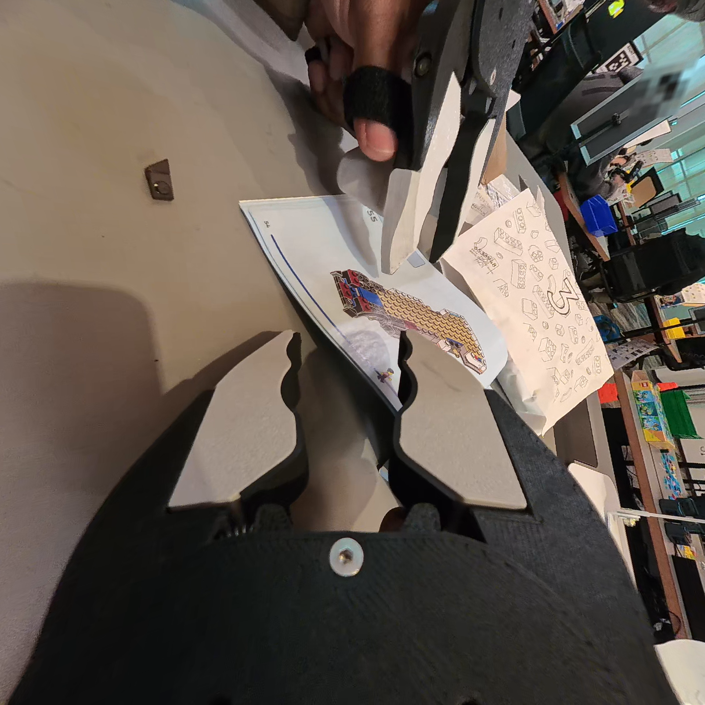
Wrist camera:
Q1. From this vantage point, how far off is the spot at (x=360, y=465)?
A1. Its depth is about 161 mm.

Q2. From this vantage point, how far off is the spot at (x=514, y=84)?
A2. Its depth is about 2577 mm.

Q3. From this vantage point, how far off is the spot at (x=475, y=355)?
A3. Its depth is about 189 mm.

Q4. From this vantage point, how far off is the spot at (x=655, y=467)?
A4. Its depth is about 1234 mm.

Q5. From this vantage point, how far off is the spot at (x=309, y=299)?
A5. Its depth is about 157 mm.

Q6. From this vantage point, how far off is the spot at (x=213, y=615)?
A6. Its depth is about 43 mm.

